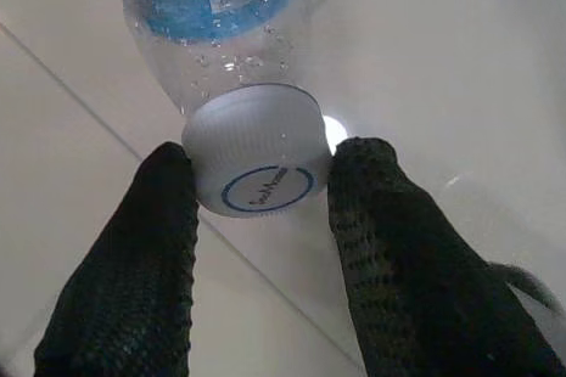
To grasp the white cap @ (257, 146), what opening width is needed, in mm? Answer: 28 mm
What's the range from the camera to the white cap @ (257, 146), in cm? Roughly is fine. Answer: 9 cm
